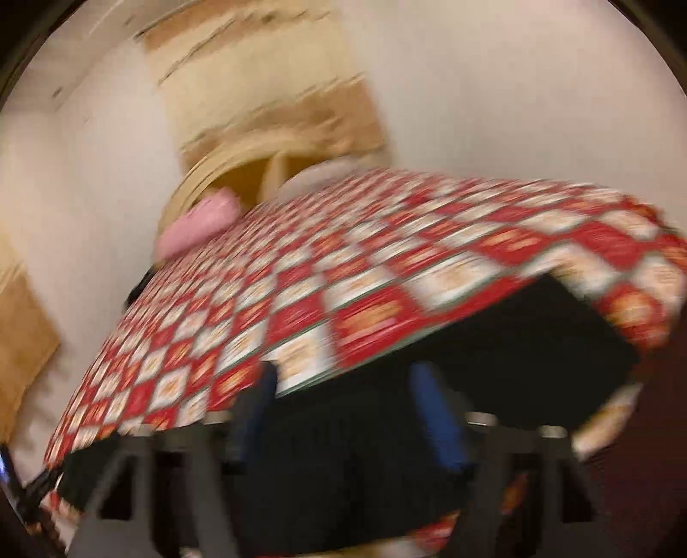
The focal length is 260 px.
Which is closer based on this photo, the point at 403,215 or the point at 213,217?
the point at 403,215

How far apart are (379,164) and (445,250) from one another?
175.1 centimetres

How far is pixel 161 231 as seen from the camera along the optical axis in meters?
1.648

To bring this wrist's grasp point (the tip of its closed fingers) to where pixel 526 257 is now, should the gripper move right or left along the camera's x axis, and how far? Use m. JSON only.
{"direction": "right", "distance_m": 0.189}

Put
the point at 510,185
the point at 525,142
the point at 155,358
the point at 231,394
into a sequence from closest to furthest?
the point at 231,394, the point at 155,358, the point at 510,185, the point at 525,142

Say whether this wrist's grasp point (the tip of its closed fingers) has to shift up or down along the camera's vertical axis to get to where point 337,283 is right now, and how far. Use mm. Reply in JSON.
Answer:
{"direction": "up", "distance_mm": 54}

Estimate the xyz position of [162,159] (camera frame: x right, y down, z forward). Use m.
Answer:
(-1.395, -1.033, 1.449)

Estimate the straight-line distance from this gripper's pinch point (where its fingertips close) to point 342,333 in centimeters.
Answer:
13.9

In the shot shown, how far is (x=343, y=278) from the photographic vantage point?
0.401m

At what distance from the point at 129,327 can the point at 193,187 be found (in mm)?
1276

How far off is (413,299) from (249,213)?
166.2 centimetres

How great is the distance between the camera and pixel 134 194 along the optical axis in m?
1.485

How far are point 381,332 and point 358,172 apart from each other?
1.477 meters

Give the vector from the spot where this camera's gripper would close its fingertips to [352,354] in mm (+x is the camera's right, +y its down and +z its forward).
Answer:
(4, 17, 106)

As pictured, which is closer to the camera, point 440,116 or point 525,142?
point 525,142

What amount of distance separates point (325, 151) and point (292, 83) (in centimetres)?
62.1

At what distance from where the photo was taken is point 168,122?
1.304 metres

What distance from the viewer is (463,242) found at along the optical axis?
13.08 inches

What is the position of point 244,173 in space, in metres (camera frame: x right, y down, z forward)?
(-0.716, -0.863, 1.628)

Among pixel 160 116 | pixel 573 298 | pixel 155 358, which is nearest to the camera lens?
pixel 573 298

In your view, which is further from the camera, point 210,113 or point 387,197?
point 210,113

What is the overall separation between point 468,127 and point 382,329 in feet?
5.597

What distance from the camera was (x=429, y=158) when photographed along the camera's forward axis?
1.832 meters

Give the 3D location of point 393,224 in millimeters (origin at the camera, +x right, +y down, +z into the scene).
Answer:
(109, -166, 596)

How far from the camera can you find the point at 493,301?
0.206 m

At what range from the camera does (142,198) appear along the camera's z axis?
1.521 metres

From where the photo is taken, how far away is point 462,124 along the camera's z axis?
1343 millimetres
